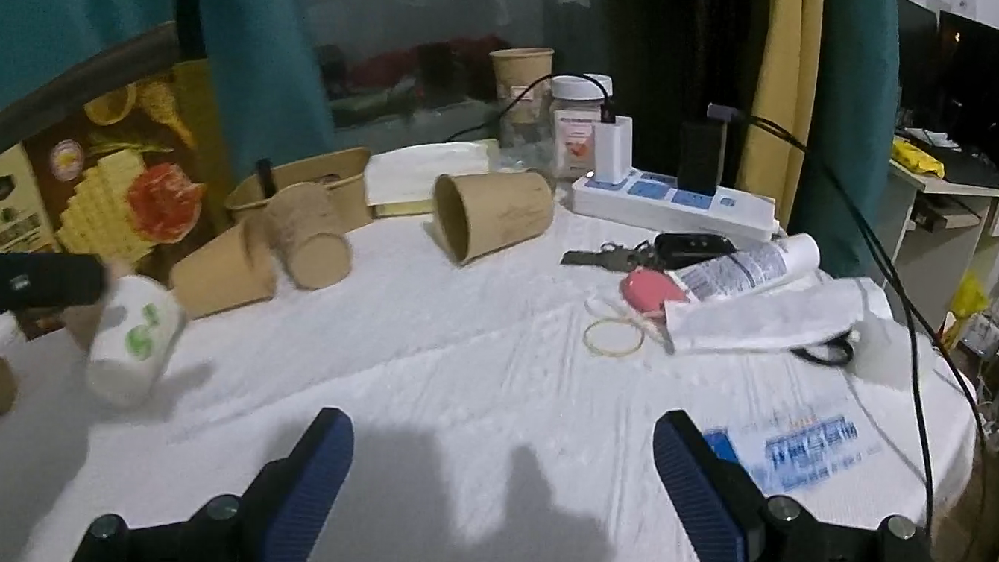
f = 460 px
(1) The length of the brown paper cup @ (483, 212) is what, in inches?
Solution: 4.0 in
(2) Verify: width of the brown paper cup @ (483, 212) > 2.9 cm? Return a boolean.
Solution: True
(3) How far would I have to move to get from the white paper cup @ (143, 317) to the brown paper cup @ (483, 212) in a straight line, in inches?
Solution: 11.1 in
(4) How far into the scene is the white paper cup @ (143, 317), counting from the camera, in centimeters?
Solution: 27.2 cm
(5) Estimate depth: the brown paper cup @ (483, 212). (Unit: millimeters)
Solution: 345 mm
